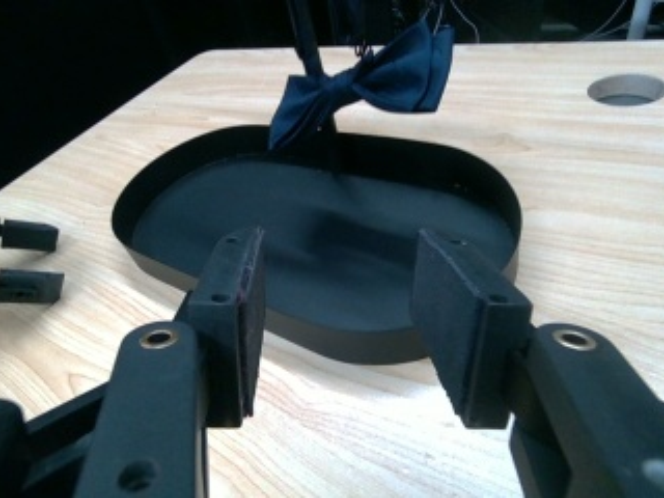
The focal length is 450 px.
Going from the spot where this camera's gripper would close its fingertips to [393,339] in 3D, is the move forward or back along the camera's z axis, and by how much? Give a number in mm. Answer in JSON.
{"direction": "forward", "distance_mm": 96}

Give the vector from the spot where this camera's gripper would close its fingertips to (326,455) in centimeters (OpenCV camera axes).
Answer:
(-0.4, 8.3, 8.6)

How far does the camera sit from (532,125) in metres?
0.344

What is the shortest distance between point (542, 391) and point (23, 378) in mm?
308

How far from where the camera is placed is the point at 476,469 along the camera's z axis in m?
0.183

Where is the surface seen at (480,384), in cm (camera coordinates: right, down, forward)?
(2.6, 2.4, 8.1)

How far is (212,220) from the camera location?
34.4 centimetres

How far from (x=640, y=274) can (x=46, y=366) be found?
34.2 centimetres

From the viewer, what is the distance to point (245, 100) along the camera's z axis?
0.498 metres

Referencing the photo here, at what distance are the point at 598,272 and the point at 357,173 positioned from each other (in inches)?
6.71

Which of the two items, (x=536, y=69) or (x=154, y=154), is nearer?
(x=536, y=69)

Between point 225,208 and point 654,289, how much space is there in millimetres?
275

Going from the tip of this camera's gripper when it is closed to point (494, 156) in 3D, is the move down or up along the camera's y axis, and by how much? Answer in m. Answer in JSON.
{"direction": "up", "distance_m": 0.074}

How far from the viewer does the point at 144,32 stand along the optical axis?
3.546 ft

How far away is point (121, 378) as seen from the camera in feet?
0.197

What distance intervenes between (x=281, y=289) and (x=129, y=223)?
160 millimetres

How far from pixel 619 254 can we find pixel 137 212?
336 mm

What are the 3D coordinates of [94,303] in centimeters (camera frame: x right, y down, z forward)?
(-16.7, 3.9, 30.5)

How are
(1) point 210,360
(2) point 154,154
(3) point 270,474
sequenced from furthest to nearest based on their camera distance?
(2) point 154,154 > (3) point 270,474 > (1) point 210,360

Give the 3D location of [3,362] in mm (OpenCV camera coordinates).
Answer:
(-219, 75, 282)

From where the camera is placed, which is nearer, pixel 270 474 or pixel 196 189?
pixel 270 474

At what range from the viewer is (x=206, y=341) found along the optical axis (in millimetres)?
74

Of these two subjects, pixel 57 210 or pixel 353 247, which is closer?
pixel 353 247

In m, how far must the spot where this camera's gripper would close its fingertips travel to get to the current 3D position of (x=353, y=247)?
0.175

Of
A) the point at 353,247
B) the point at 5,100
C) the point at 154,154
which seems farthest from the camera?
the point at 5,100

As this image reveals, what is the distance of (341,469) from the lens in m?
0.193

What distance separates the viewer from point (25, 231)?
346 mm
